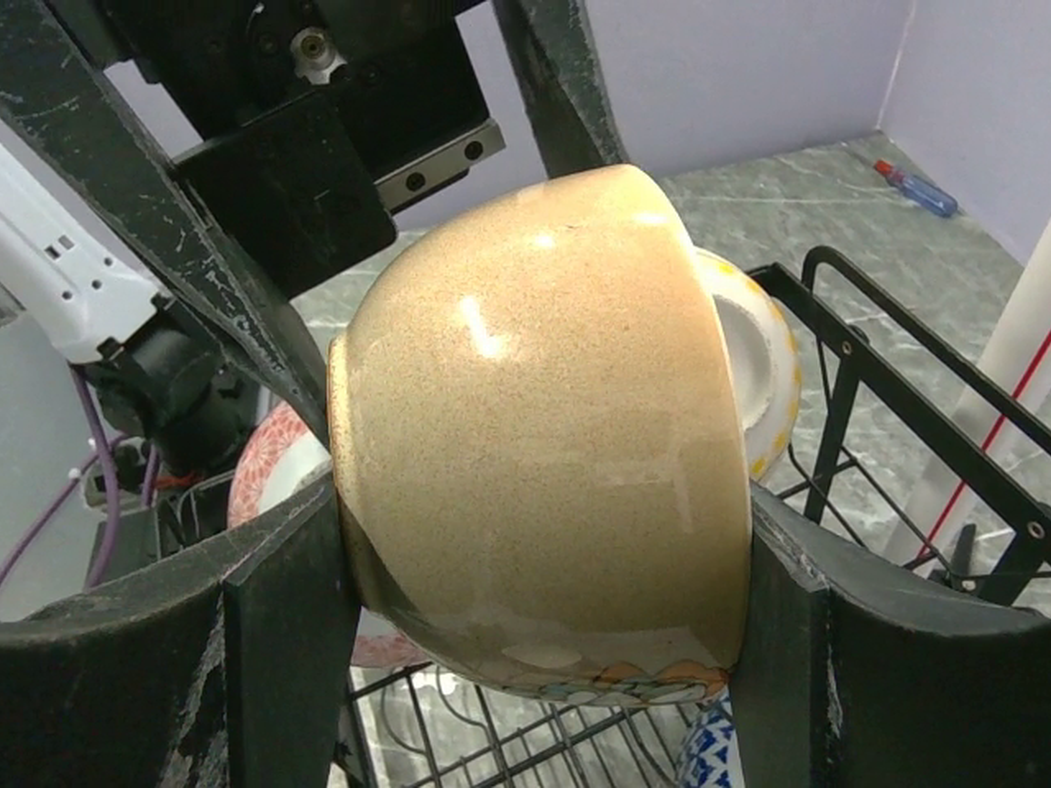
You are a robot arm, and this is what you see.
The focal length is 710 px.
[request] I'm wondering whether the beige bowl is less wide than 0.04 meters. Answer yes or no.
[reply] no
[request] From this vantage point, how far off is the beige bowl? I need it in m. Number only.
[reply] 0.107
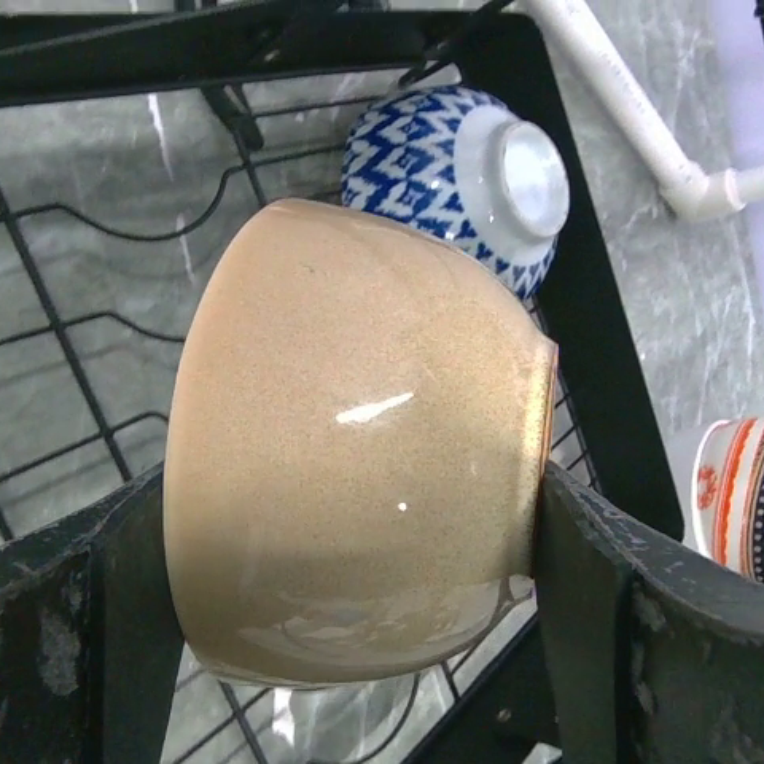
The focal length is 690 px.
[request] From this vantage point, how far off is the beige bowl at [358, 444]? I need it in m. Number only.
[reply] 0.114
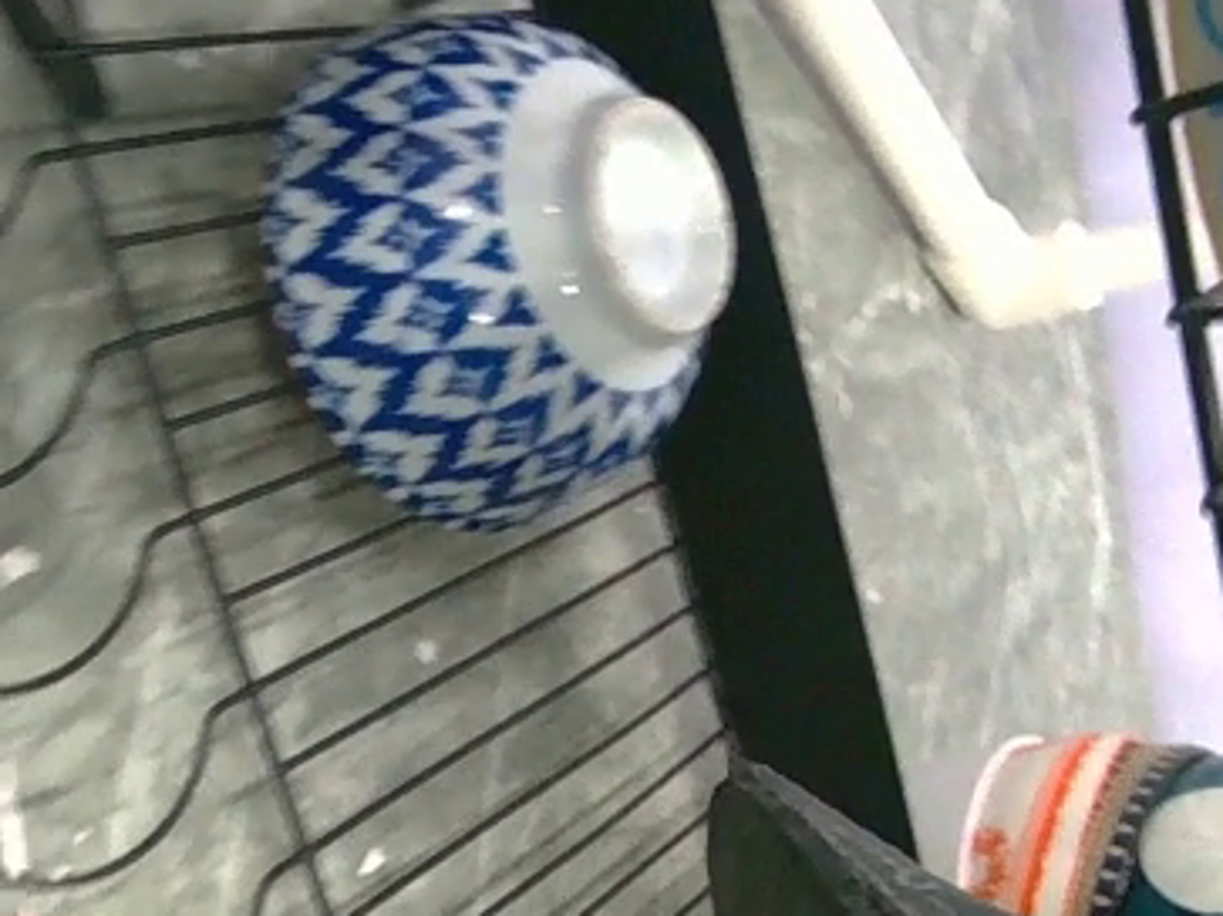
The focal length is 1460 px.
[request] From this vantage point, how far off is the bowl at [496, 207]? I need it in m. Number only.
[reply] 0.280
